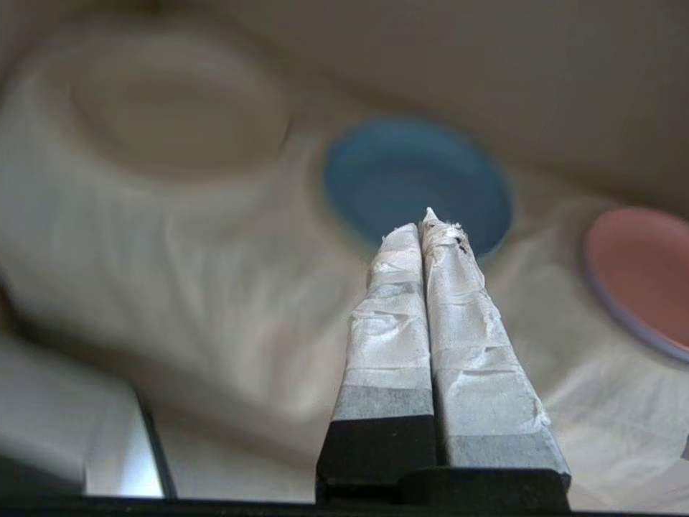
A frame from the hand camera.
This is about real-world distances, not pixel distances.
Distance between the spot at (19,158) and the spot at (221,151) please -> Roughly 6.4 inches.
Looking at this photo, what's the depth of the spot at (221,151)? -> Roughly 18.4 inches.
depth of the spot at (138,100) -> Roughly 18.9 inches.
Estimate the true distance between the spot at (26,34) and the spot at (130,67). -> Roughly 3.4 inches.
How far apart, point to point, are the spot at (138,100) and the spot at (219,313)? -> Roughly 9.1 inches.
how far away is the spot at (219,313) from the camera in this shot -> Roughly 17.2 inches.
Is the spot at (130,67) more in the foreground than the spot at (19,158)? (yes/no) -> No.
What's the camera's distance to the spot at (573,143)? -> Roughly 22.9 inches.
